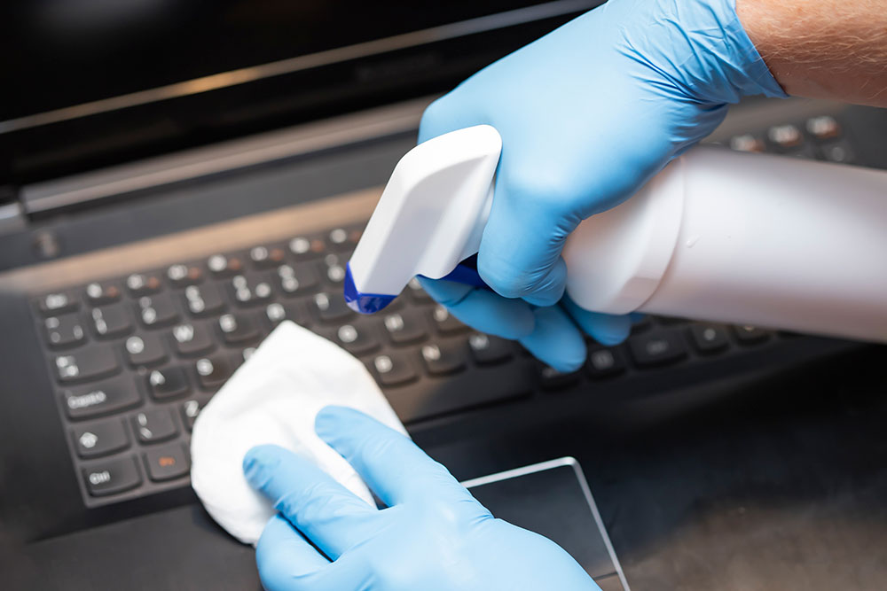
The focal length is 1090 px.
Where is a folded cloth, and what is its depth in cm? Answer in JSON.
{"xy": [279, 422], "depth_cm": 40.3}
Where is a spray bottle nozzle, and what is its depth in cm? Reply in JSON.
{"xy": [427, 219], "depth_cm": 34.8}
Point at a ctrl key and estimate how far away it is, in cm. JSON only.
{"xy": [112, 477], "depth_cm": 39.9}
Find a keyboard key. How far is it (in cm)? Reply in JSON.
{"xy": [463, 391], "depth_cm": 42.4}
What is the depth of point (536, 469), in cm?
41.1
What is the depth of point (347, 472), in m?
0.391
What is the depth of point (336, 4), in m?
0.426
